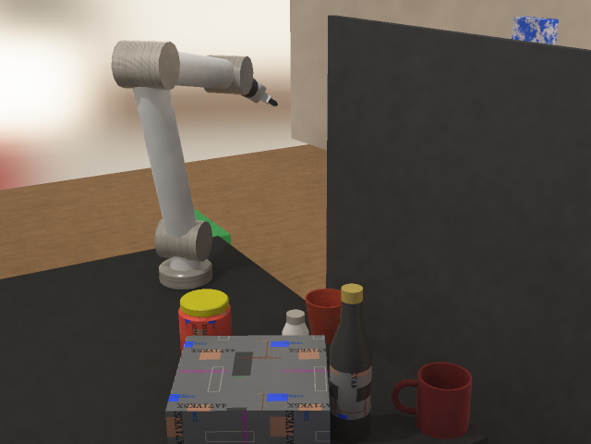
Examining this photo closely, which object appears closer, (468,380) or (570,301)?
(468,380)

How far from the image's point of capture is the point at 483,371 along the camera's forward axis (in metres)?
1.607

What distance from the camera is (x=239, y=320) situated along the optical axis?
1.473 m

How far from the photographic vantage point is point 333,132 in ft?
6.423

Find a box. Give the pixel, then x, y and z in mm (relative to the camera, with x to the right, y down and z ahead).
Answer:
[250, 391], at (-62, 235, 1071)

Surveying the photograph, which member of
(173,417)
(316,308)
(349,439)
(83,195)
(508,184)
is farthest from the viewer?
(83,195)

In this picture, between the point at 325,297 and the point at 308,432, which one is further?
the point at 325,297

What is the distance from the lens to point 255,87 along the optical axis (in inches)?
73.71

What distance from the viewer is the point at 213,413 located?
103.0 centimetres

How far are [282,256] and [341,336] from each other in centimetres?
308.5

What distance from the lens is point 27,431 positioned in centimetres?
114.2

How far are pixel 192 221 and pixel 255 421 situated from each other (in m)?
0.626

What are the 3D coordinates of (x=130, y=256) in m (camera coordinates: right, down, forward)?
(-0.380, 0.080, 1.778)

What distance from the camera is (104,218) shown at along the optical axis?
4744 millimetres

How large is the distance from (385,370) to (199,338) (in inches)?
12.59

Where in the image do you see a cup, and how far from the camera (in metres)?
(324, 315), 1.356 metres

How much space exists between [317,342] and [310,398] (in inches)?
6.14

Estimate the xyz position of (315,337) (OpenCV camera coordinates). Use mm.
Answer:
(31, 182, 1218)

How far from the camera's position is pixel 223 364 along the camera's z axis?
44.87 inches
